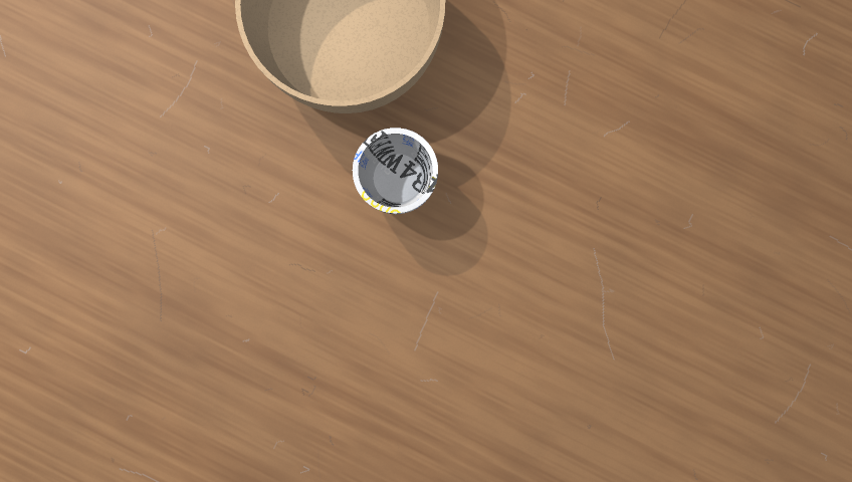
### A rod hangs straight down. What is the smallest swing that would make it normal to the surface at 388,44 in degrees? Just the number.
0

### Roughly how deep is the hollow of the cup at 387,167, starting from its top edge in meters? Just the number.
0.03

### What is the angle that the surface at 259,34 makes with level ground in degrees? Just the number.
77

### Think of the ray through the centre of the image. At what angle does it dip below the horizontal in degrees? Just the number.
87

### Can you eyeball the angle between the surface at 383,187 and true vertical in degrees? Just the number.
89

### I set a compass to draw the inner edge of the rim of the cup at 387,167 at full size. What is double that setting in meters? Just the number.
0.04

